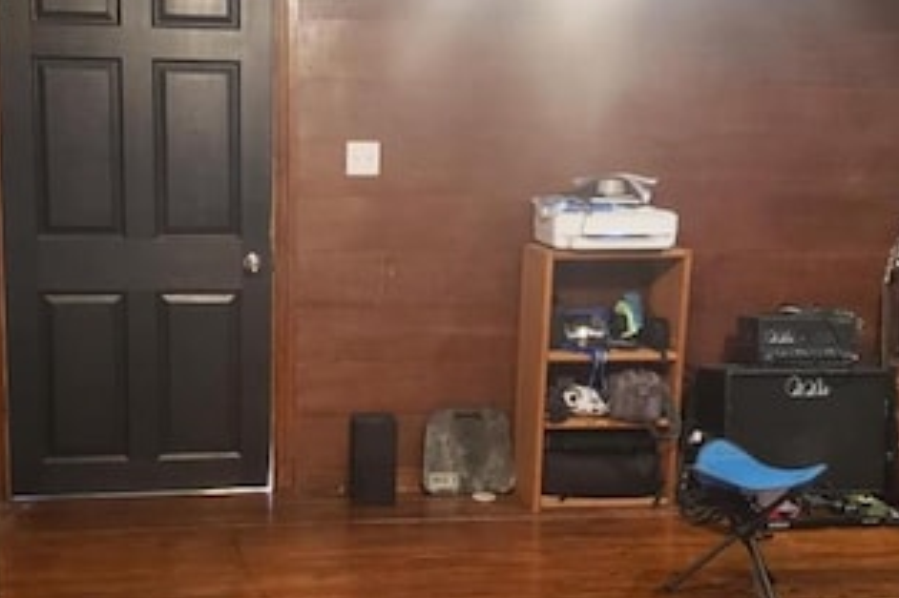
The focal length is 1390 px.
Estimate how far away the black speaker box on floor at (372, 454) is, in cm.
490.2
